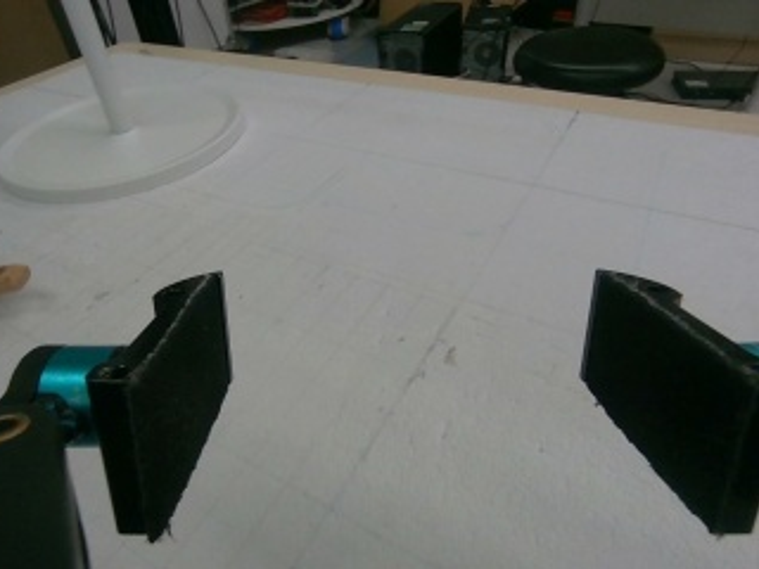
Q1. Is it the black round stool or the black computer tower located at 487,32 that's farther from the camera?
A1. The black computer tower.

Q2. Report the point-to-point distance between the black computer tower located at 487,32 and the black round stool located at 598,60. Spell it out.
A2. Seventy centimetres.

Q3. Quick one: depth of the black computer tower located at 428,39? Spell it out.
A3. One hundred sixty-eight centimetres.

